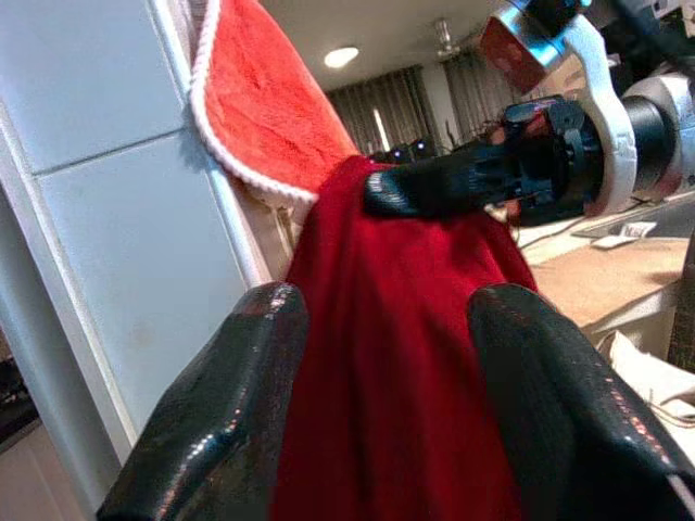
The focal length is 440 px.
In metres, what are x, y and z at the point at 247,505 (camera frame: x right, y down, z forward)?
(-0.015, 0.035, 0.063)

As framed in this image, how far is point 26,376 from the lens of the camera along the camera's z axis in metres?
0.346

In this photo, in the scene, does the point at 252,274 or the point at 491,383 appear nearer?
the point at 491,383

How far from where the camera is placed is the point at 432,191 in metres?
0.212

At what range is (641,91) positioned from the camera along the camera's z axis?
0.204 metres

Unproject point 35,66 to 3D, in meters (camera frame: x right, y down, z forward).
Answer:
(-0.229, -0.141, 0.317)

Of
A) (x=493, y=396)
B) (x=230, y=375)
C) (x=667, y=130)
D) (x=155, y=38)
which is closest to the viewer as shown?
(x=230, y=375)

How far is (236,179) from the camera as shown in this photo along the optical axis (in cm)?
35.6

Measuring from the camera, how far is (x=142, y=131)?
32.8 cm

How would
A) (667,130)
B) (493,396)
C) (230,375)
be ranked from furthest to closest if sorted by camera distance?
(667,130), (493,396), (230,375)

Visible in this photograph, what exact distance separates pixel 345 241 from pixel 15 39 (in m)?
0.298

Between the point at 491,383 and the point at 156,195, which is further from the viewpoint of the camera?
the point at 156,195

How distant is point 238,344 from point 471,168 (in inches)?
6.46

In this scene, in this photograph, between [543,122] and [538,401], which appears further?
[543,122]

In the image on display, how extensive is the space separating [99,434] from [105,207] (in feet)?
0.609

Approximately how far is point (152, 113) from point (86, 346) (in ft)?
0.602

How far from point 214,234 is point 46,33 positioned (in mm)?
185

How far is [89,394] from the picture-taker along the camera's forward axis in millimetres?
355

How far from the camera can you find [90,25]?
31.7 centimetres

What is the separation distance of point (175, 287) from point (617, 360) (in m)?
0.545

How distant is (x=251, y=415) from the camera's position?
61 millimetres

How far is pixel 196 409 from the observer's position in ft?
0.197

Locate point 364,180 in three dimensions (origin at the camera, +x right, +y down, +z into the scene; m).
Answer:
(0.007, -0.041, 0.226)
